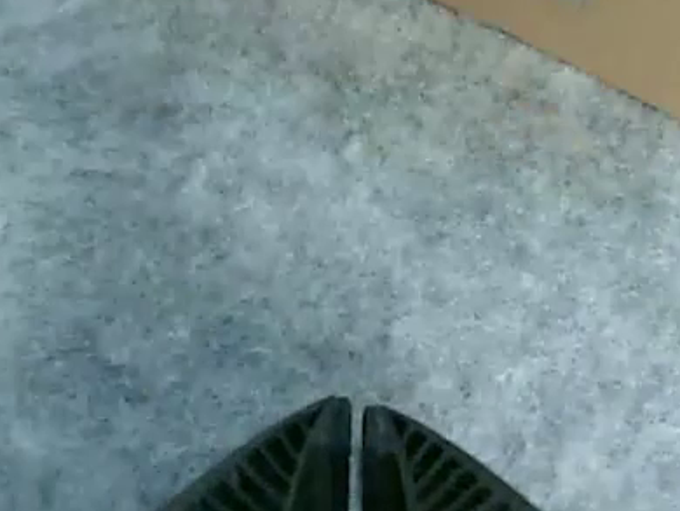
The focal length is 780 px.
Operator: Please tell me the depth of the surface at [128, 109] as seen from the camera. I need it in centimeters.
Robot: around 17.6 centimeters
Operator: distance from camera to the surface at [578, 213] (centimeters)?
Robot: around 16.3 centimeters
Operator: Would you say the surface at [222, 121] lies more than 30 centimeters from where the camera is? Reply YES or NO.
Robot: NO
Operator: The surface at [640, 128] closer than 8 centimeters to the lens? Reply YES or NO.
Robot: NO
Operator: So how far away from us is the surface at [6, 178] in this picture (centimeters)?
Robot: around 17.2 centimeters
Operator: Estimate the distance that separates the surface at [30, 271] and the surface at [640, 128]. I need it in centimeters.
Robot: around 13.2 centimeters
Operator: Camera-to-surface at [30, 271] range (centimeters)?
Robot: around 16.5 centimeters
Operator: Distance, the surface at [128, 109] to the surface at [578, 213] (centimeters)?
Robot: around 9.9 centimeters
